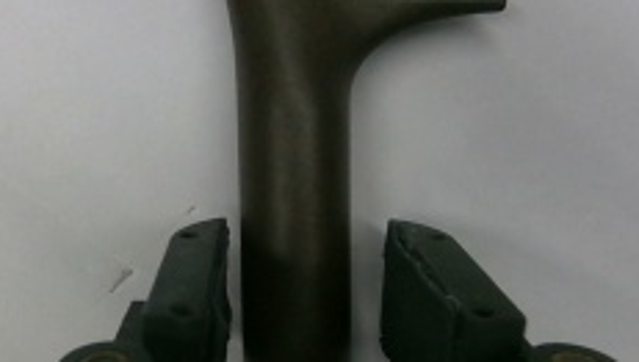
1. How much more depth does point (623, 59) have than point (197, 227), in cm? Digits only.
2.2
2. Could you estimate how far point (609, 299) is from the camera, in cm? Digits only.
12.3
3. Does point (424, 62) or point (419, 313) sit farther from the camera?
point (424, 62)
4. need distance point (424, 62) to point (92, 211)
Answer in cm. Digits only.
6.9
